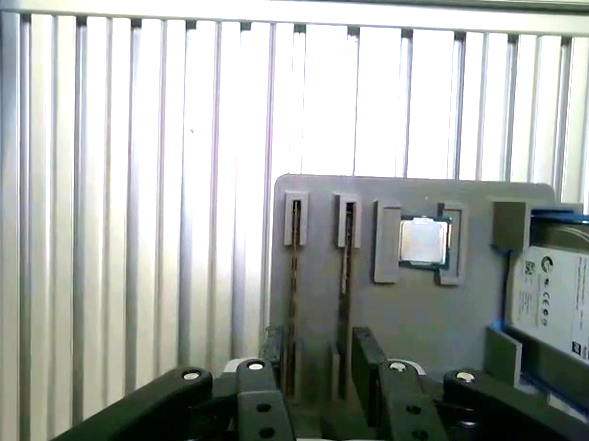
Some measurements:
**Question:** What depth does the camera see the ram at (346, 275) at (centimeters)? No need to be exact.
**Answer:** 27

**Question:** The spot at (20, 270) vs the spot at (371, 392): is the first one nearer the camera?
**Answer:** Nope

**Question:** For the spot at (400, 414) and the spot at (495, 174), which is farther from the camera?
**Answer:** spot at (495, 174)

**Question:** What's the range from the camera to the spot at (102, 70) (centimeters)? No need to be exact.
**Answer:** 27

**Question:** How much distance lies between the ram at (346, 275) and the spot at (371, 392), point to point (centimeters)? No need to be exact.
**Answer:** 15

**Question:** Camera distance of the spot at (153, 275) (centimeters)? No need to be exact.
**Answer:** 28

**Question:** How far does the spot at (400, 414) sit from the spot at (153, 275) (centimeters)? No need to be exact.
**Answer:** 23

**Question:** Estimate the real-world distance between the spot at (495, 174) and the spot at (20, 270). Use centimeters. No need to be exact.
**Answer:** 36

